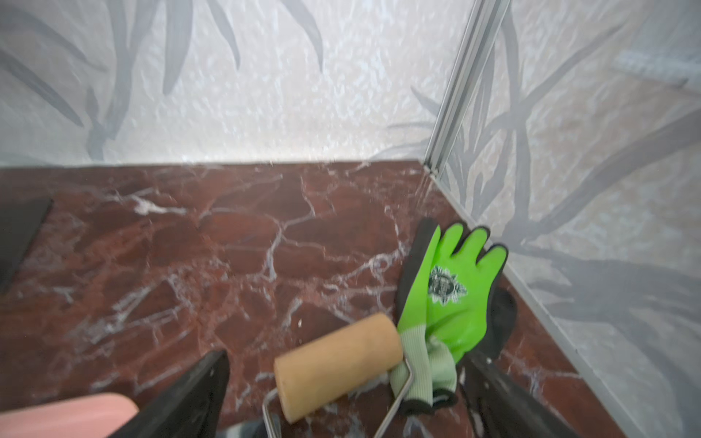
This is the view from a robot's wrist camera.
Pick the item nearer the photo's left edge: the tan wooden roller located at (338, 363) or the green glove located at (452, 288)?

the tan wooden roller

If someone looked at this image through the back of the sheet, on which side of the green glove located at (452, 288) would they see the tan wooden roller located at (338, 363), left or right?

right

